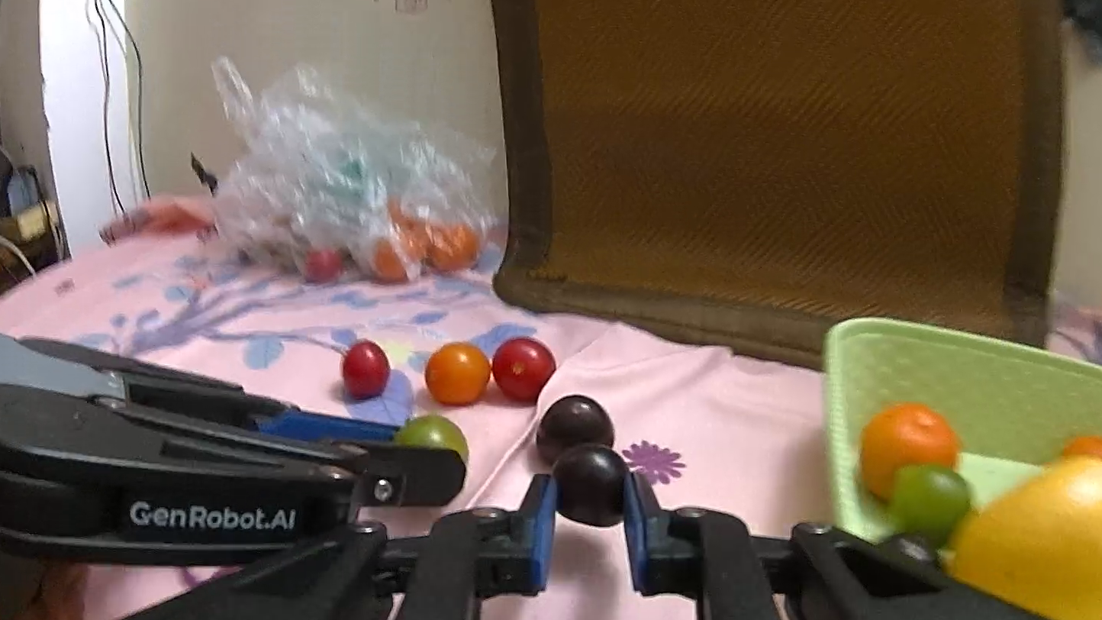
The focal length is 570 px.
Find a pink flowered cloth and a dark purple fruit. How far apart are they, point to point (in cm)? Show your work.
Pink flowered cloth: at (715, 398), depth: about 26.3 cm
Dark purple fruit: at (591, 482), depth: about 13.7 cm
Difference in the image plane: about 6.1 cm
Depth difference = 26.3 - 13.7 = 12.6 cm
Total distance = sqrt(difference in the image plane^2 + depth difference^2) = sqrt(6.1^2 + 12.6^2) = 14.0 cm
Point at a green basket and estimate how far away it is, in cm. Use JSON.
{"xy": [982, 383], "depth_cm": 21.4}
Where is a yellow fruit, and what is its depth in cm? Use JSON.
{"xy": [1051, 544], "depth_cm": 10.3}
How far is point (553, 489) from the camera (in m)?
0.14
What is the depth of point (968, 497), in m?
0.15
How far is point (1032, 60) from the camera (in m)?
0.23
